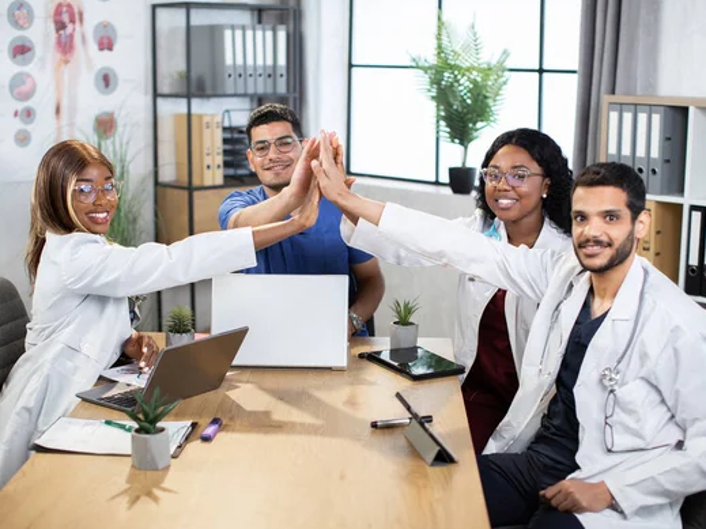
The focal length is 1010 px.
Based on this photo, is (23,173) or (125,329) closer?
(125,329)

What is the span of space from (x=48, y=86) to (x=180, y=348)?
10.4ft

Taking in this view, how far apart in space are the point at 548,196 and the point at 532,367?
68cm

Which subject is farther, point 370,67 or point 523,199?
point 370,67

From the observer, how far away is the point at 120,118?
5.36 meters

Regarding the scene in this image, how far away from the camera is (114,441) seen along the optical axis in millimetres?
2203

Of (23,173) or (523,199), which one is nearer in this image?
(523,199)

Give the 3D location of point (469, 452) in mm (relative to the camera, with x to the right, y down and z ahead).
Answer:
(251, 403, 2173)

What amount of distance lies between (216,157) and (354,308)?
229cm

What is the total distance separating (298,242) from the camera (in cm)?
328

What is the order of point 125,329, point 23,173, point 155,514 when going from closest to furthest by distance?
point 155,514
point 125,329
point 23,173

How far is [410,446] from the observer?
2.20 metres

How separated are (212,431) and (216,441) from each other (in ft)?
0.10

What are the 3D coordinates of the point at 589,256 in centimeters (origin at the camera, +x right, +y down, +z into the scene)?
(56, -2, 239)

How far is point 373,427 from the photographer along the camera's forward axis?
2.31m

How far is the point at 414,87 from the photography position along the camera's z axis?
5.57 m

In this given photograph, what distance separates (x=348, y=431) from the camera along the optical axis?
7.50 feet

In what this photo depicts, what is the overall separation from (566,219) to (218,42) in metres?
2.86

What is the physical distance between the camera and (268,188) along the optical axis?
3.31 meters

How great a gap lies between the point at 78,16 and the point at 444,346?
306 cm

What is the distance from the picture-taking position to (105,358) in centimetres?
271

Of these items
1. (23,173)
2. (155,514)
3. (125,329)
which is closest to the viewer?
(155,514)

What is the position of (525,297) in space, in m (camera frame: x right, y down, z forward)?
(0.48, 0.09, 2.83)
